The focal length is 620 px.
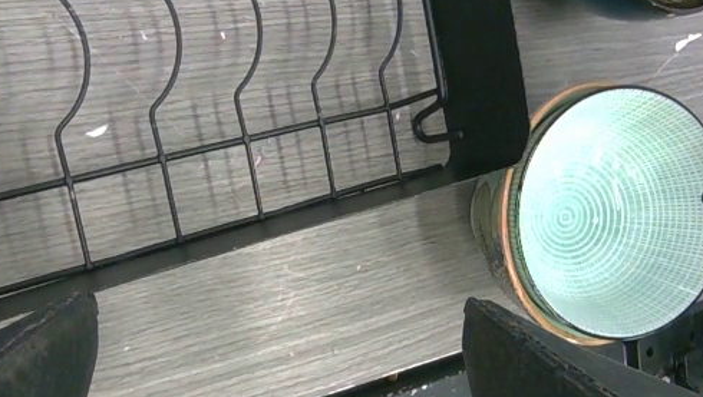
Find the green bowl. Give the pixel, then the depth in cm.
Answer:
[620, 209], 30.3 cm

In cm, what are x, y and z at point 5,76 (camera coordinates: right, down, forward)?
(-13.2, -4.7, 22.7)

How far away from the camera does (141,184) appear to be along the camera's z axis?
252 mm

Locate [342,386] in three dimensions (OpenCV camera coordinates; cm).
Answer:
(-0.5, 9.2, 29.9)

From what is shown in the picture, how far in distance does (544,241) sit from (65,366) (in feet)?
0.76

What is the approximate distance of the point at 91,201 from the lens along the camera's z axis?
24.2cm

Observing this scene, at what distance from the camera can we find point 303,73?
0.29 metres

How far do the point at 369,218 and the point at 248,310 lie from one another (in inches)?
2.96

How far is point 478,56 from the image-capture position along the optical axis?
0.28m

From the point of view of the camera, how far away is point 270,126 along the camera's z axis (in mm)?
281

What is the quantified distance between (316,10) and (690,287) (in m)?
0.21

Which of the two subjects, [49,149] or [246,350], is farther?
[246,350]

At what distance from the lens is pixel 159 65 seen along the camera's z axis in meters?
0.26

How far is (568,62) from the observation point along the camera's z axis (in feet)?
1.22

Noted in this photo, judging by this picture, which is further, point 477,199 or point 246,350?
point 477,199

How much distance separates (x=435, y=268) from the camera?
327 millimetres

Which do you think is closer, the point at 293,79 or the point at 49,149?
the point at 49,149

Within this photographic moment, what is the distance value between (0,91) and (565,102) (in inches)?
9.12
